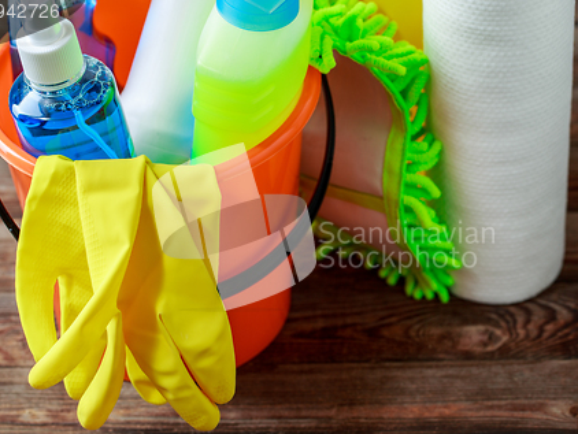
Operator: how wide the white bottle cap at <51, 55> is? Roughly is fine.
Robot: Around 0.05 meters.
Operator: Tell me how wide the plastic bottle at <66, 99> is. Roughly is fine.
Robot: Around 0.09 meters.
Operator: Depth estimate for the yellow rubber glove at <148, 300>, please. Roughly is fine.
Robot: Around 0.83 meters.
